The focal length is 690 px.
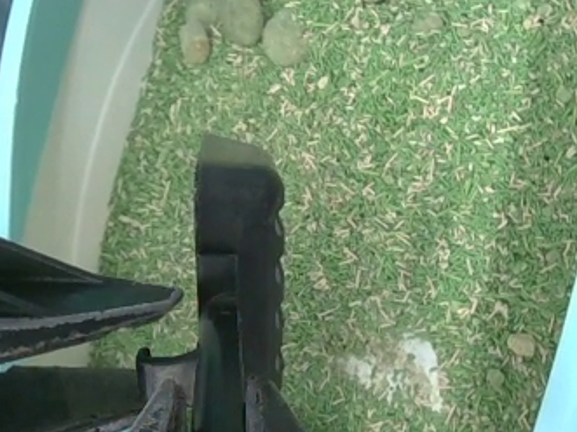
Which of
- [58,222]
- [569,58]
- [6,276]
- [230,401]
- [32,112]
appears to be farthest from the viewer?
[58,222]

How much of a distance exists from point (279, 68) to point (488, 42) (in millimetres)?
119

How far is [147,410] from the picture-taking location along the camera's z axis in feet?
0.387

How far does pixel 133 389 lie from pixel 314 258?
23.4cm

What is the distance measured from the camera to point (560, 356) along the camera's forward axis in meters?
0.244

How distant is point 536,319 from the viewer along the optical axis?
363mm

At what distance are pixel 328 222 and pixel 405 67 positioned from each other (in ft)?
0.316

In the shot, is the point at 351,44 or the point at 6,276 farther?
the point at 351,44

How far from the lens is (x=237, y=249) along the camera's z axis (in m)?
0.202

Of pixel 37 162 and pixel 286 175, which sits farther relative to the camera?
pixel 286 175

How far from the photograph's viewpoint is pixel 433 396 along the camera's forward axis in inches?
15.03

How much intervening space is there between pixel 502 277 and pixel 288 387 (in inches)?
5.39

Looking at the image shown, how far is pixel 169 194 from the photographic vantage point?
439mm

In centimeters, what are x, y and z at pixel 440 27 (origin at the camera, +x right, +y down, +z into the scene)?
(8.3, -10.3, 39.6)

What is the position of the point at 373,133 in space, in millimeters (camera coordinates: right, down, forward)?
(48, -46, 402)

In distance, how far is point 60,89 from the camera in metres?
0.394

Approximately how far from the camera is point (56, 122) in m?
0.396

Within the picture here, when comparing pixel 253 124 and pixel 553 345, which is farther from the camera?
pixel 253 124

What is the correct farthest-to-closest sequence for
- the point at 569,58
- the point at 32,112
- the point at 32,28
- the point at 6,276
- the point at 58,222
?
the point at 58,222, the point at 569,58, the point at 32,112, the point at 32,28, the point at 6,276

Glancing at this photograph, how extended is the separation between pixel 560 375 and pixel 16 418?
18.4 cm

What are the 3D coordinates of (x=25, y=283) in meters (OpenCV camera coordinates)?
(-0.075, 0.019, 0.190)

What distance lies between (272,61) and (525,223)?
0.574 feet

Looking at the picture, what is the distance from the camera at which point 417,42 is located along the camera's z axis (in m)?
0.393
